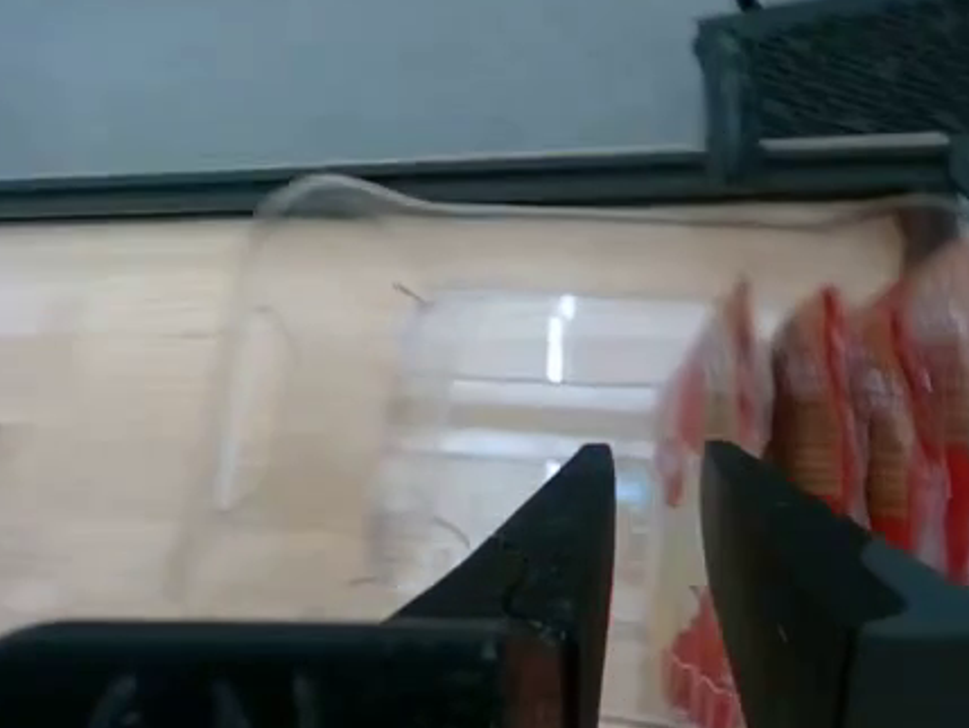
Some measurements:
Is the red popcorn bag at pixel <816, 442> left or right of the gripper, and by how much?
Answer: right by 3.8 centimetres
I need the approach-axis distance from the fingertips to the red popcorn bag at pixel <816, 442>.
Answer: roughly 3.9 centimetres
